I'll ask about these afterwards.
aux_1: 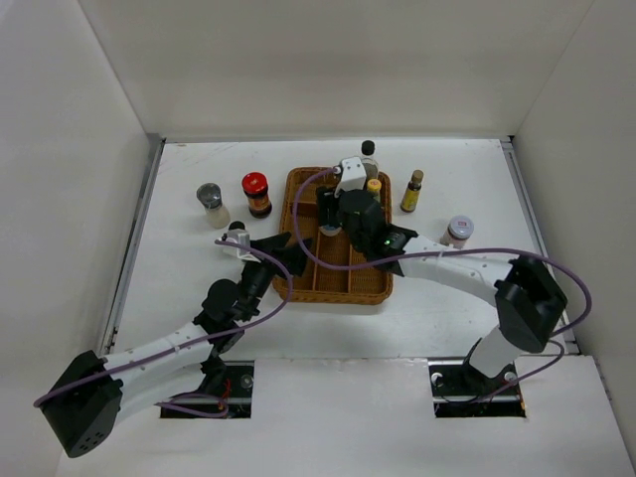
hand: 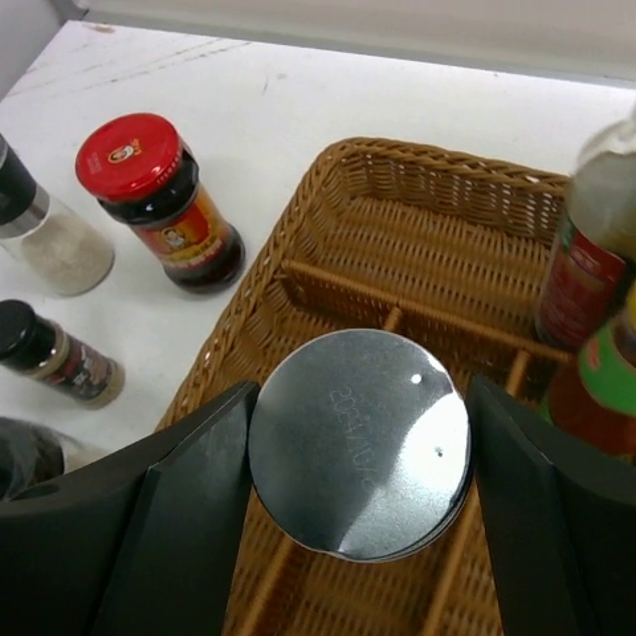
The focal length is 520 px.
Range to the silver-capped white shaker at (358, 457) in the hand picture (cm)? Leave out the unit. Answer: 12.3
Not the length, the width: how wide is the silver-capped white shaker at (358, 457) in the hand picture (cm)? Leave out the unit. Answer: 5.3
